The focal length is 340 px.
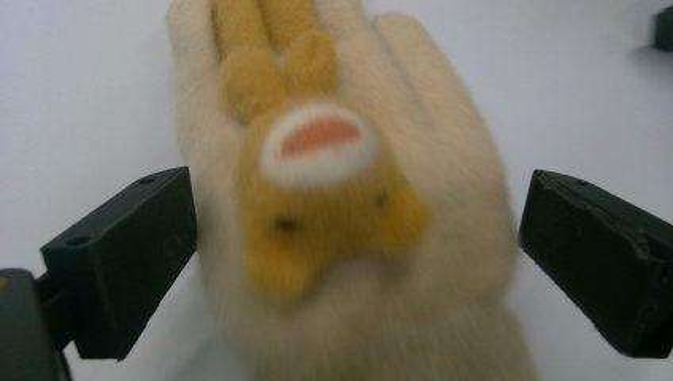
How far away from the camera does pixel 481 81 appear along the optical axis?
5.93 inches

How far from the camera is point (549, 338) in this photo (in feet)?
0.394

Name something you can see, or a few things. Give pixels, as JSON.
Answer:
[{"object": "cream bear glove", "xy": [342, 197]}]

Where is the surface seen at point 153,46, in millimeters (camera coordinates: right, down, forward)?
(-79, -62, 149)

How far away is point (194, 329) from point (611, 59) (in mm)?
210

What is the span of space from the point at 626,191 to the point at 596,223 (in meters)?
0.100

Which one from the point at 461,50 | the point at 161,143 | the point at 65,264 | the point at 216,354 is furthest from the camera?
the point at 461,50

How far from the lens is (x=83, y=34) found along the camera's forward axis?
149mm

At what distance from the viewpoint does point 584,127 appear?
0.480 feet

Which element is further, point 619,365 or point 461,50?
point 461,50

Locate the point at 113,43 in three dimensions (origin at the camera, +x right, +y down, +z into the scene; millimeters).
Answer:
(-96, -64, 148)

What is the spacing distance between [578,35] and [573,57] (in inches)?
0.56

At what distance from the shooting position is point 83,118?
137 millimetres

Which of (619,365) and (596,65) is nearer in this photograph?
(619,365)

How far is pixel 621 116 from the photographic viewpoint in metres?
0.149

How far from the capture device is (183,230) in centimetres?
8.1

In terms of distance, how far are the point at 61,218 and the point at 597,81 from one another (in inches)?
9.00

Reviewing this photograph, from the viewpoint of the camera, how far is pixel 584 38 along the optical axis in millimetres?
162
